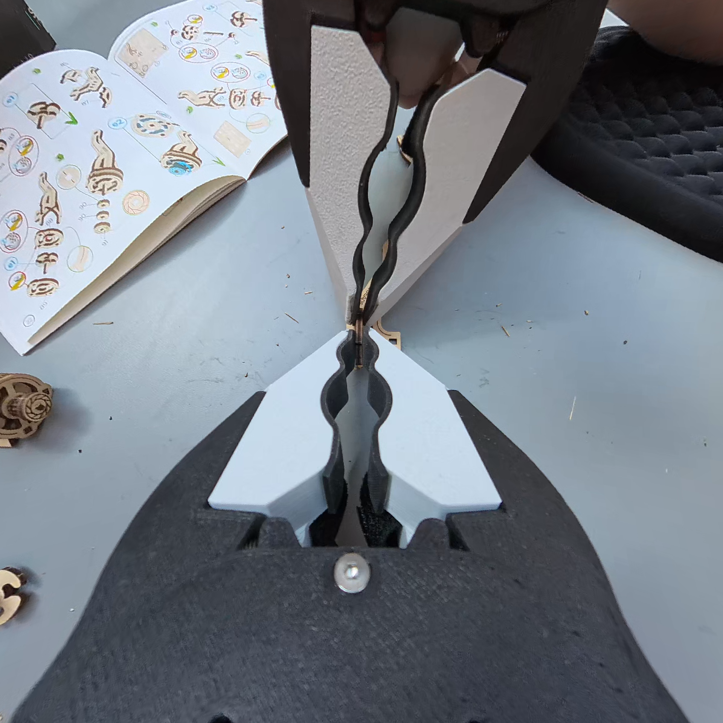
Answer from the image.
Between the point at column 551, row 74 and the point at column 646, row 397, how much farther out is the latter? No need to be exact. roughly 0.07 metres
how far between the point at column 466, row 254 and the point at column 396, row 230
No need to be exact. roughly 0.07 metres
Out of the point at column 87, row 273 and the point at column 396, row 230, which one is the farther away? the point at column 87, row 273
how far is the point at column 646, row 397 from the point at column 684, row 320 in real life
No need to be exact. roughly 0.05 metres
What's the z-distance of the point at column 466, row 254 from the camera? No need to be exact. roughly 0.18 metres
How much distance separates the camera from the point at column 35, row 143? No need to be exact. roughly 0.17 metres
